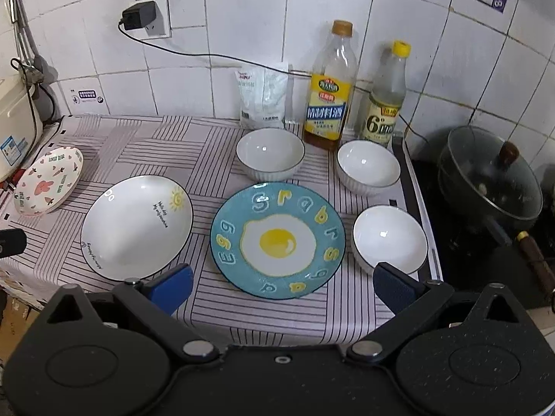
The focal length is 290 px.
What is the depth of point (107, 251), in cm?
41.2
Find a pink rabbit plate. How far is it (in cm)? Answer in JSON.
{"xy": [48, 181], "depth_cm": 49.8}
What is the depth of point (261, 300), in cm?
39.2
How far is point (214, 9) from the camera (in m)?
0.460
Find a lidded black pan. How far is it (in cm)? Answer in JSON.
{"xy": [490, 181], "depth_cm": 50.3}
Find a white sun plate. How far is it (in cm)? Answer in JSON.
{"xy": [137, 226], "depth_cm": 45.1}
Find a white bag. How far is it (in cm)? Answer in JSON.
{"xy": [264, 95], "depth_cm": 56.1}
